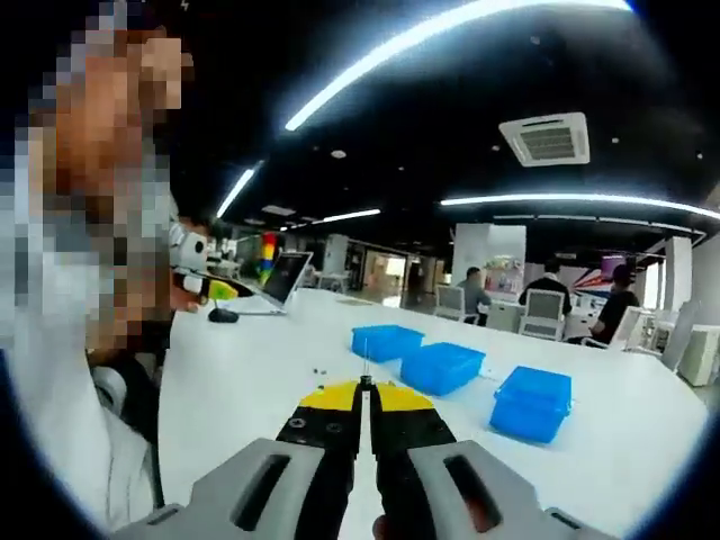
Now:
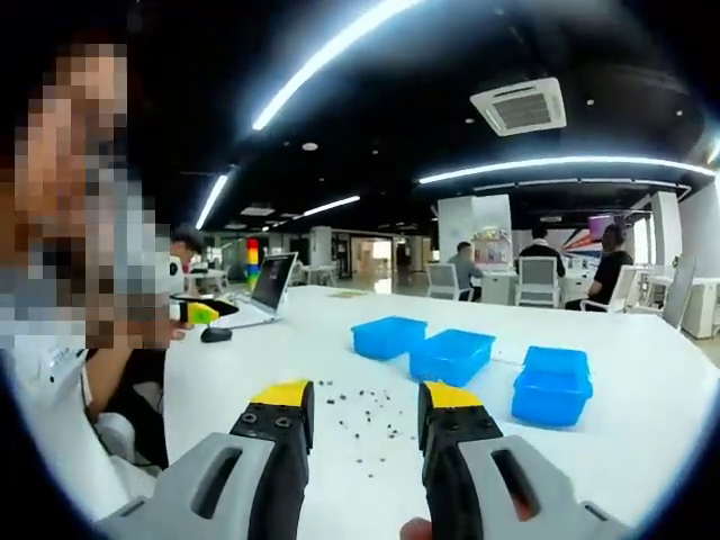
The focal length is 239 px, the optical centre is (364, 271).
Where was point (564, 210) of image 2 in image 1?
[579, 248]
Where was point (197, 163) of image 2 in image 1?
[227, 154]
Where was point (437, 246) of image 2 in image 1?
[449, 270]
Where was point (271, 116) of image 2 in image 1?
[304, 119]
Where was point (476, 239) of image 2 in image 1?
[489, 266]
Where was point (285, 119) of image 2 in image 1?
[317, 124]
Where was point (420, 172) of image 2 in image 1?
[442, 194]
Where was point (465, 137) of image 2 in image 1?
[489, 164]
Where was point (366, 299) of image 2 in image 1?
[371, 309]
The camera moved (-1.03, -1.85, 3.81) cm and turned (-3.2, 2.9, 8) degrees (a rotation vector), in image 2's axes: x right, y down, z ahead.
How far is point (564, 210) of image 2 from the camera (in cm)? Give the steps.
Same point in image 1: (579, 248)
Lens distortion: too large to triangulate
Estimated depth ≈ 371.2 cm
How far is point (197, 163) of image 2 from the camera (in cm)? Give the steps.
Same point in image 1: (227, 154)
Lens distortion: too large to triangulate
Estimated depth ≈ 291.5 cm
